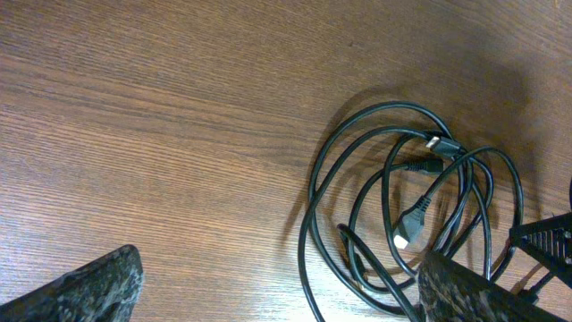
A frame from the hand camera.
### Estimate how far the plug at (x=407, y=228) sits to the left or right of the gripper tips. [centimeters] Format: JSON Positive means right.
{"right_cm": 11.1}

### What's the z-distance of the plug at (x=407, y=228) from the camera in centimeters? Format: JSON
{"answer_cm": 26.3}

